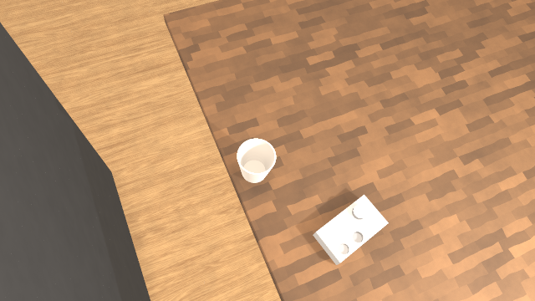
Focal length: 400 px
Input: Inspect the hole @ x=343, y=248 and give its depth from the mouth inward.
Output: 7 millimetres
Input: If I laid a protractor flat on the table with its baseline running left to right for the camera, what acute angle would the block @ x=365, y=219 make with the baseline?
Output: 37°
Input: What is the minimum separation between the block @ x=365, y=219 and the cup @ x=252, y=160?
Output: 146 millimetres
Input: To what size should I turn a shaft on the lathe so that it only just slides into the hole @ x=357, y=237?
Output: 21 millimetres
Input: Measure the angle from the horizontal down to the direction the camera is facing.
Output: 65°
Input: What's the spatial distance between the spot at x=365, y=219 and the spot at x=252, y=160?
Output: 260 millimetres
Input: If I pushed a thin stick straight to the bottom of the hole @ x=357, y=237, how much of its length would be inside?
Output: 9 millimetres
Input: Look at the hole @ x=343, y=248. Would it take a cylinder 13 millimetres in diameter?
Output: yes
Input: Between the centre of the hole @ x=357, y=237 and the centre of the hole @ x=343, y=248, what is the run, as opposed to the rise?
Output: 37 millimetres
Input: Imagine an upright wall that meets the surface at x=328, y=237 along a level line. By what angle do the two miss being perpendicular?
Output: 1°
